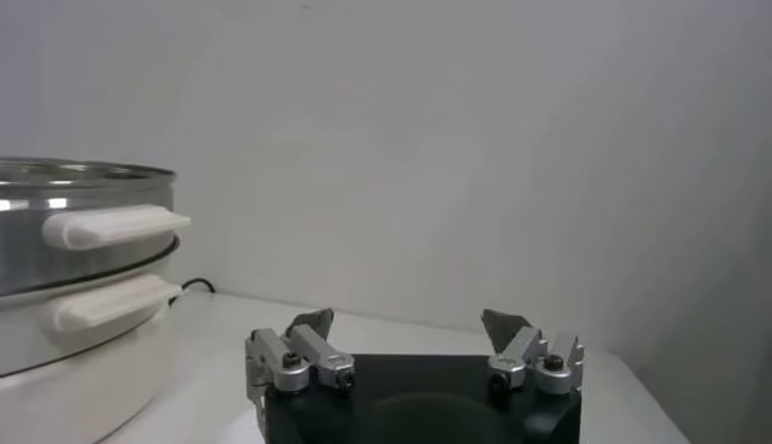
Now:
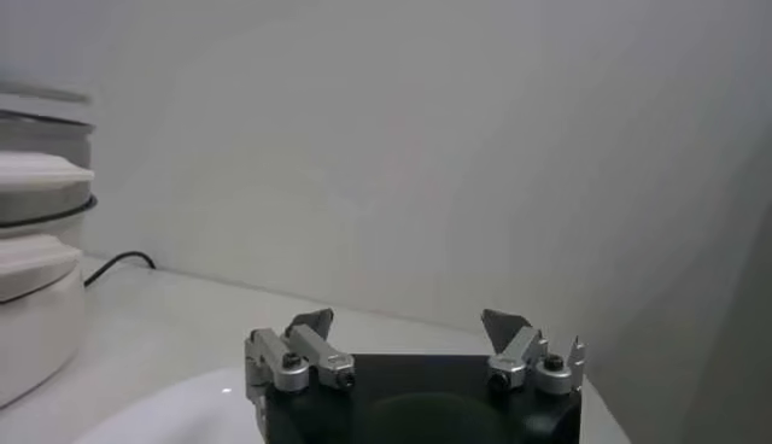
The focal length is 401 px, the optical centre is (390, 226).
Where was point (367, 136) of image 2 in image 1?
[407, 159]
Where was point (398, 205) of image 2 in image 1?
[440, 222]
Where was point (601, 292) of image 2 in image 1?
[644, 297]
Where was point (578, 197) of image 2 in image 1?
[616, 205]
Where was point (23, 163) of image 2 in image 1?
[138, 217]
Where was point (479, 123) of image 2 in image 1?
[515, 140]
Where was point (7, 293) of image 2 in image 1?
[123, 328]
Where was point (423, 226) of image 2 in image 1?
[466, 241]
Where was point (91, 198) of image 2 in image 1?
[174, 238]
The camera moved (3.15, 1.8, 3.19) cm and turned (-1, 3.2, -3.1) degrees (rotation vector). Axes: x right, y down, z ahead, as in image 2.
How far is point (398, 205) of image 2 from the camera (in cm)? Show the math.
In image 1: (440, 222)
Lens distortion: small
Corrected for the turn = (440, 222) rotated by (1, -3.2, 3.1) degrees = (418, 217)
Disparity in x = 418 - 398 = 20 px
Pixels from centre = 418 - 390 = 28 px
Depth = (focal length * move right - pixels from centre * move ahead) / disparity = (401 * 3.15 - 28 * 3.19) / 20 = (1263.15 - 89.32) / 20 = 1173.83 / 20 = 58.7 cm
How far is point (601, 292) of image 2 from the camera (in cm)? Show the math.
In image 1: (644, 297)
Lens distortion: small
Corrected for the turn = (644, 297) rotated by (1, -3.2, 3.1) degrees = (609, 300)
Disparity in x = 609 - 601 = 8 px, too small to triangulate
Depth ≈ 58.7 cm
